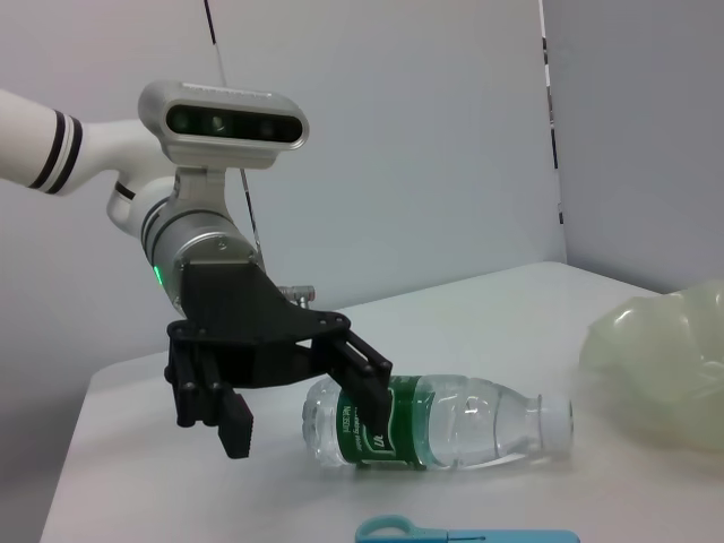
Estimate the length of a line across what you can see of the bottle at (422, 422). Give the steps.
True size: about 17.8 cm
Edges: (303, 422), (571, 422)
Size in the image = 571 - 303 = 268 px
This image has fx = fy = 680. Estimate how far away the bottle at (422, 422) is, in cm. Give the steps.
Depth = focal length * true size / size in the image = 680 * 17.8 / 268 = 45.2 cm
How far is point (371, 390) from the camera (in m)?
0.335
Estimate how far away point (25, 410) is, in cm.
82.6
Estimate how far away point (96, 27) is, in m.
0.754
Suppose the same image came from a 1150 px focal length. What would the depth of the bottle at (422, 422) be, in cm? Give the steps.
Depth = focal length * true size / size in the image = 1150 * 17.8 / 268 = 76.4 cm
